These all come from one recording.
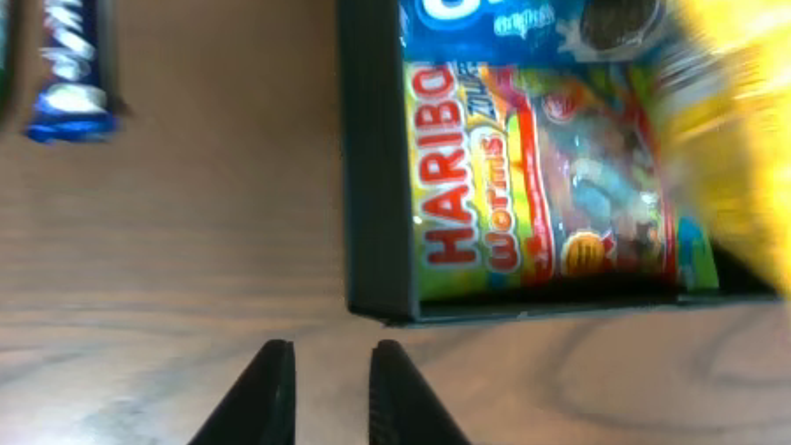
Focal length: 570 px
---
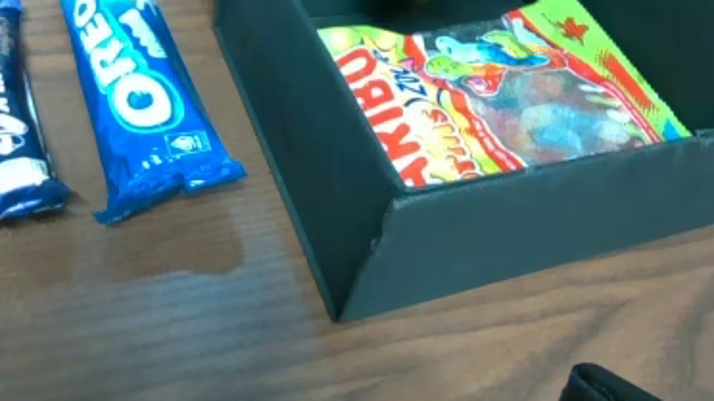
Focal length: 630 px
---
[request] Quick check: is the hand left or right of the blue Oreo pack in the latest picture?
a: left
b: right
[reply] b
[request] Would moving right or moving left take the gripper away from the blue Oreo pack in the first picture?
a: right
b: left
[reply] b
